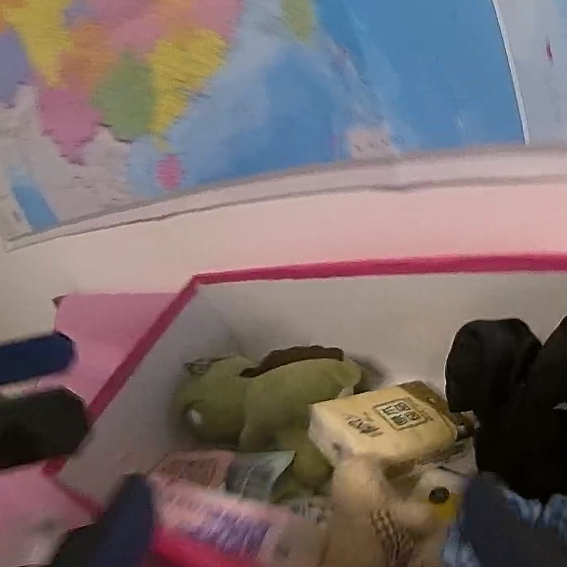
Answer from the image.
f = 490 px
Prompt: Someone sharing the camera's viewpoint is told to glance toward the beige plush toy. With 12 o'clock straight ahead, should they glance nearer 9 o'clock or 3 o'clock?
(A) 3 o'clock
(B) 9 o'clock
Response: A

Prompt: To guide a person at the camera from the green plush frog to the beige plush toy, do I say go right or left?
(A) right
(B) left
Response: A

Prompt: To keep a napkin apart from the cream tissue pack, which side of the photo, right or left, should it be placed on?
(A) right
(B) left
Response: B

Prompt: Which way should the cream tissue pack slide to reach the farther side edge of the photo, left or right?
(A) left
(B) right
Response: A

